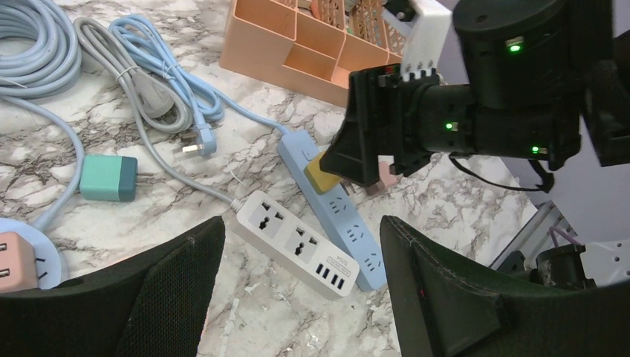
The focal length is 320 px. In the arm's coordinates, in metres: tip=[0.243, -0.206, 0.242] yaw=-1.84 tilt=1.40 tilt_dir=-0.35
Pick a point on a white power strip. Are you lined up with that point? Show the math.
White power strip: at (268, 219)
Going straight down, the gripper lands at: (211, 299)
Error right in the image ≈ 0.045 m
Error up in the image ≈ 0.085 m
Image right, in the arm's axes = (cos(yaw), sin(yaw)) = (cos(-1.84), sin(-1.84)) = (-0.266, -0.964)
Image up, in the arm's axes = (-sin(yaw), cos(yaw)) = (0.964, -0.266)
Move = error right * image right + error up * image up = 0.045 * (-0.266, -0.964) + 0.085 * (0.964, -0.266) = (0.070, -0.066) m
Target = tip + move = (0.243, -0.206) + (0.070, -0.066) = (0.313, -0.272) m
Distance to move = sqrt(0.070^2 + (-0.066)^2) = 0.096 m
Lined up (within 0.02 m)? 0.096 >= 0.02, so no
